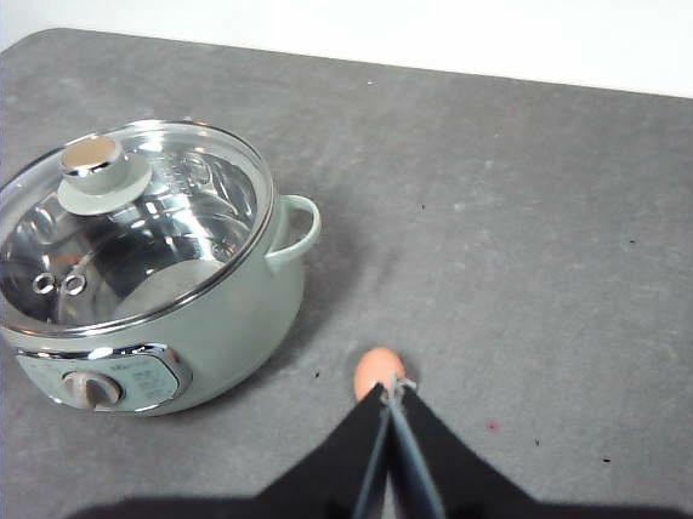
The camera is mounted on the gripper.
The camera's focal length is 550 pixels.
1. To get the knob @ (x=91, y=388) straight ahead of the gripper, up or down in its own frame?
Move the gripper down.
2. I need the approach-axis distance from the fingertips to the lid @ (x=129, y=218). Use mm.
375 mm or so.
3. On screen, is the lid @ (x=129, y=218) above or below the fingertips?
In the image, the lid @ (x=129, y=218) is above the fingertips.
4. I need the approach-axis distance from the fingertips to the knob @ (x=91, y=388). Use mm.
220 mm or so.
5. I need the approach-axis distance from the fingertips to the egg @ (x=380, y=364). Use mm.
279 mm or so.
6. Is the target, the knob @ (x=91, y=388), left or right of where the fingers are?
Left, no doubt.
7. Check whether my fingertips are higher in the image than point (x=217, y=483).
Yes.
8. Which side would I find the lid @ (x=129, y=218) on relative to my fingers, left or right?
I'm going with left.
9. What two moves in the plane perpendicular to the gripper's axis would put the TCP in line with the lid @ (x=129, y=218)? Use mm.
It's 242 mm left and 48 mm down in the gripper's frame.
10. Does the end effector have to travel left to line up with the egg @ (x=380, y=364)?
yes
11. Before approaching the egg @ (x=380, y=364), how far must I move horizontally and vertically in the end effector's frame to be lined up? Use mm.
The alignment correction needed for the egg @ (x=380, y=364) in the end effector's frame is 13 mm left and 146 mm down.
